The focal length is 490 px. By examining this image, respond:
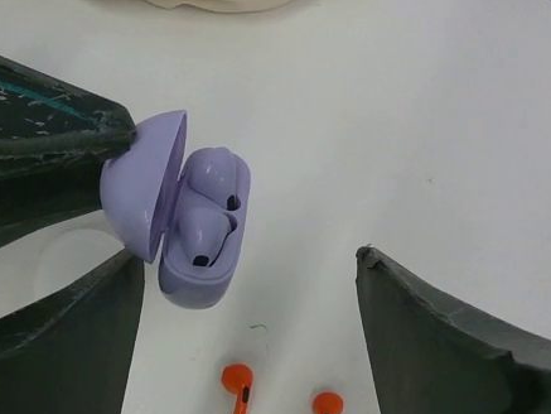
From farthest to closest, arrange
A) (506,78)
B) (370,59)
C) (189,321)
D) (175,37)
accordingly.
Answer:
(506,78)
(370,59)
(175,37)
(189,321)

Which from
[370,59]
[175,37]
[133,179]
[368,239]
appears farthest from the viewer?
[370,59]

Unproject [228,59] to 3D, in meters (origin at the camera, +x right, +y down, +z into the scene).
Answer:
(-0.032, -0.101, 0.335)

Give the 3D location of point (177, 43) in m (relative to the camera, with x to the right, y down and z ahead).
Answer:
(-0.067, -0.111, 0.330)

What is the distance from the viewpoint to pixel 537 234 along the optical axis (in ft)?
1.126

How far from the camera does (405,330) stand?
103 mm

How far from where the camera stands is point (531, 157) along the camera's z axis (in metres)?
0.368

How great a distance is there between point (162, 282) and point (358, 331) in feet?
0.602

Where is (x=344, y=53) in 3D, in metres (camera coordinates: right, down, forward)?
(0.051, -0.113, 0.363)

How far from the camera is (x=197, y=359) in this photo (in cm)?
25.7

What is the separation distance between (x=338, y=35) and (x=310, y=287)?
0.635 feet

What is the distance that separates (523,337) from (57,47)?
0.312 m

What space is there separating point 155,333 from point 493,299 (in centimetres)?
20.8

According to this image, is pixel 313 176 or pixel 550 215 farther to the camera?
pixel 550 215

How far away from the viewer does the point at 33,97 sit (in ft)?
0.385

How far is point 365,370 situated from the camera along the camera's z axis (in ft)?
0.910

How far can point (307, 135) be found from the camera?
0.327m

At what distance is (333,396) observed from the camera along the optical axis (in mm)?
259

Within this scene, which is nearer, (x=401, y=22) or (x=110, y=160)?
(x=110, y=160)

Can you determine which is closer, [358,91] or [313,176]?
[313,176]

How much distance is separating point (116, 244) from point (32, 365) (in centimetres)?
20.2

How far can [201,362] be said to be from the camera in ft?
0.843

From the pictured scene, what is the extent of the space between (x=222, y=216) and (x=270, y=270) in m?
0.160
